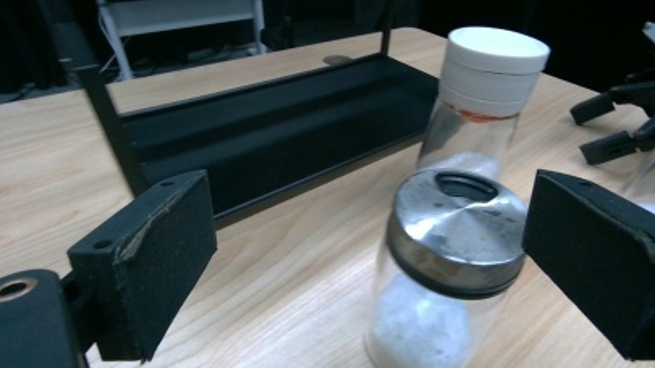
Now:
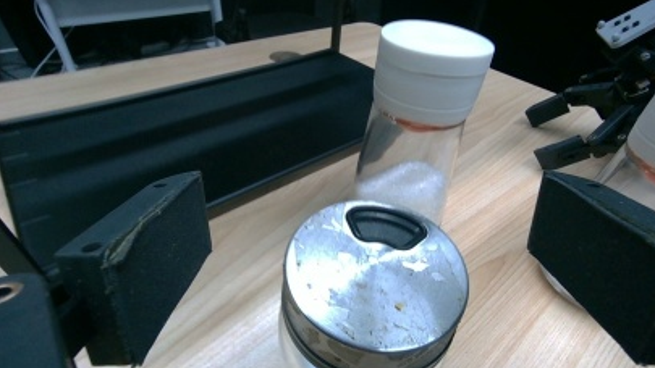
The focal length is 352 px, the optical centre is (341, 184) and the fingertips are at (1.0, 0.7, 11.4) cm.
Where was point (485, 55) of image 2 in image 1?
[542, 55]
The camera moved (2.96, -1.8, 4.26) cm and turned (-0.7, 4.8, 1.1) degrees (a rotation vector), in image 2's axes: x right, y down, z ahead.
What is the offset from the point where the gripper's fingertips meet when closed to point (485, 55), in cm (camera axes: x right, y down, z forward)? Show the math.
In image 1: (542, 55)
Lens distortion: small
With the camera's turn undone = (542, 55) rotated by (0.7, -4.8, -1.1) degrees = (503, 52)
Disparity in x = 503 − 485 = 18 px
Pixels from centre = 503 − 341 = 162 px
Depth = (focal length × move right − pixels from centre × move ahead) ÷ disparity = (352 × 2.96 − 162 × 4.26) ÷ 18 = (1041.92 − 690.12) ÷ 18 = 351.8 ÷ 18 = 19.5 cm
Right of the camera = (x − centre x) × depth ÷ focal length = (485 − 341) × 19.5 ÷ 352 = 8.0 cm
Down from the camera = (y − centre y) × depth ÷ focal length = (55 − 184) × 19.5 ÷ 352 = -7.1 cm
From the fingertips = (right, down, depth) − fingertips = (8.0, -7.1, 19.5) − (1.0, 0.7, 11.4) = (7.0, -7.8, 8.1) cm
Is that point where the fingertips would close? no
